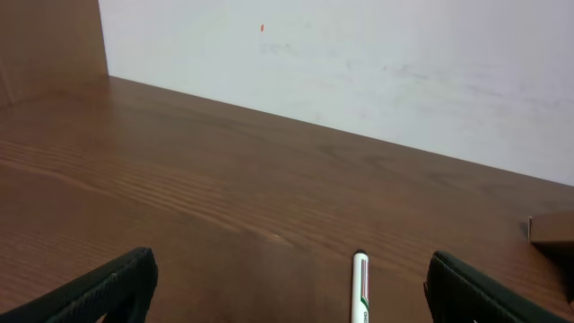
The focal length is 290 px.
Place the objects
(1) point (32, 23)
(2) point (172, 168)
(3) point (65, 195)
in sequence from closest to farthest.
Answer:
1. (3) point (65, 195)
2. (2) point (172, 168)
3. (1) point (32, 23)

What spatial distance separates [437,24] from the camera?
0.494 metres

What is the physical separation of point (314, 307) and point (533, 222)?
0.368 meters

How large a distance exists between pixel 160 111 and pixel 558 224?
0.648 m

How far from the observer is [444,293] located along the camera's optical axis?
0.084 meters

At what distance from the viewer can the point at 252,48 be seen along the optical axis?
57.8 cm

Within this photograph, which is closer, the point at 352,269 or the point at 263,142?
the point at 352,269

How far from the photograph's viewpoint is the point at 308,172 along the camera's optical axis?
45.7 cm

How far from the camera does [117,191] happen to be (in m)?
0.350

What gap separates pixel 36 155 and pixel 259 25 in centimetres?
41.5

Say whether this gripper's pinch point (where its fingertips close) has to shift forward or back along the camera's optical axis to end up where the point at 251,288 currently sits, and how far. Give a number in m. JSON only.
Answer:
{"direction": "forward", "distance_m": 0.176}

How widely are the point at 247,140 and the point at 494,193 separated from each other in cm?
44.0

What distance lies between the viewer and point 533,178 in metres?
0.580

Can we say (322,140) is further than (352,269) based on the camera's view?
Yes

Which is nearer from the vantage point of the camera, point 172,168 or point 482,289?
point 482,289

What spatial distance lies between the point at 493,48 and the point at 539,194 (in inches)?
10.92

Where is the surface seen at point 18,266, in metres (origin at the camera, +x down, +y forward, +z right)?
(0.090, 0.251, -0.235)

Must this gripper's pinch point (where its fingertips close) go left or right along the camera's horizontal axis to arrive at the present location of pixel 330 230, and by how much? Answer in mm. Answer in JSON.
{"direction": "right", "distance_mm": 52}

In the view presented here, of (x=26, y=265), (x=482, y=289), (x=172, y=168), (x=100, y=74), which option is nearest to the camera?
(x=482, y=289)

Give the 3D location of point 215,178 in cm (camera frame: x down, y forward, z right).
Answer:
(2.2, 40.6, -10.2)

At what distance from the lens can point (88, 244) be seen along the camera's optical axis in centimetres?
28.0

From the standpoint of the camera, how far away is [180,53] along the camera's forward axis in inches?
24.08

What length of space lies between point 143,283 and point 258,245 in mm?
233

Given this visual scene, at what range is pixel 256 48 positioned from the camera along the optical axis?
0.576 metres

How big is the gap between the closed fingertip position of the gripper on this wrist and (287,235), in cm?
24.7

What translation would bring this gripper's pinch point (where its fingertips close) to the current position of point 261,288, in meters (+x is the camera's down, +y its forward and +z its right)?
(0.085, 0.178, -0.025)

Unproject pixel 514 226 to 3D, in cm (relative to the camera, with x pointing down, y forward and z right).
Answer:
(9.6, 42.8, 33.5)
